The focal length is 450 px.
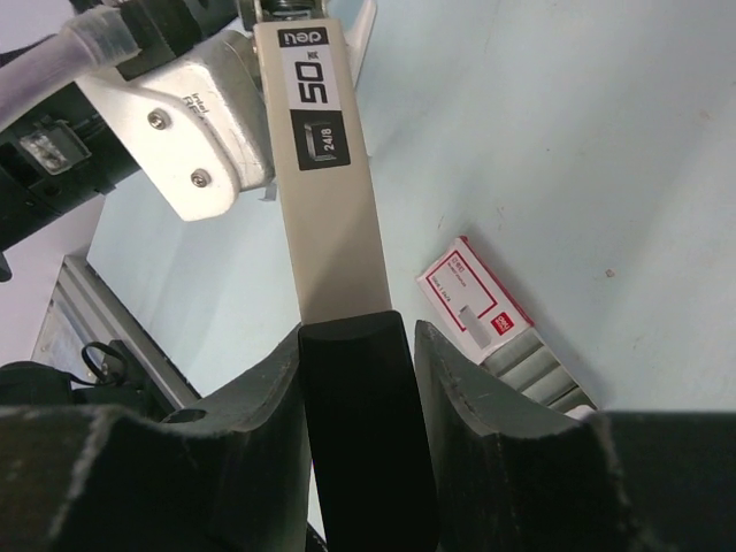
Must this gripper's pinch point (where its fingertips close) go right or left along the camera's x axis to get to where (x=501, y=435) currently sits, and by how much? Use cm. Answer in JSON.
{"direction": "right", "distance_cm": 1.7}

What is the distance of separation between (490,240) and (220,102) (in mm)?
180

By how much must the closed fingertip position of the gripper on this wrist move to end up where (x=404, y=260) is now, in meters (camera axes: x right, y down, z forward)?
(0.022, -0.029, 0.153)

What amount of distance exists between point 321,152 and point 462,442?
0.087 m

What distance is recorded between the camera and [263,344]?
0.373 metres

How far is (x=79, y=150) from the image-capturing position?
0.190m

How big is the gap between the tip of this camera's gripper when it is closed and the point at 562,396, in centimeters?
13.6

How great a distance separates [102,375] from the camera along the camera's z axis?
47.6 cm

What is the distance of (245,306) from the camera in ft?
1.287

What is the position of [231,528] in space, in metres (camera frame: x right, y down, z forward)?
(-0.020, 0.035, 0.062)

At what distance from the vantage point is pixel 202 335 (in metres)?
0.424

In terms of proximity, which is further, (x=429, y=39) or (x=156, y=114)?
(x=429, y=39)

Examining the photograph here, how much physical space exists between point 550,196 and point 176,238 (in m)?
0.378

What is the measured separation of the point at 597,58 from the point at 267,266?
0.277 m

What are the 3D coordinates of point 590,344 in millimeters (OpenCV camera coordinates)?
(111, 33, 229)

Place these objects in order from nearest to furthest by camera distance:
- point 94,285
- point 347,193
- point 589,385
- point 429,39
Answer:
point 347,193 < point 589,385 < point 429,39 < point 94,285

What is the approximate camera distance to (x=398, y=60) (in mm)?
327

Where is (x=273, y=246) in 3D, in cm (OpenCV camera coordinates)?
(-8.5, -2.7, 38.1)

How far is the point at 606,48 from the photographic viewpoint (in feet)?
0.795

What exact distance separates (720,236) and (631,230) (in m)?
0.036

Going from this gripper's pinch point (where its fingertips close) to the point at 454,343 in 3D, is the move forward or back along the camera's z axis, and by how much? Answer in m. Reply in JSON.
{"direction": "forward", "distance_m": 0.123}

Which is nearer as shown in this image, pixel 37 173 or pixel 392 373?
pixel 392 373

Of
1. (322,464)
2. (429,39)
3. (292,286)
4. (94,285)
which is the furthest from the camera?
(94,285)

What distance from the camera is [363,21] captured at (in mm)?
340

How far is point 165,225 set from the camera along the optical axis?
49.0cm

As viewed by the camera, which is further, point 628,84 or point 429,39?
point 429,39

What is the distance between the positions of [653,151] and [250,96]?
19.7 cm
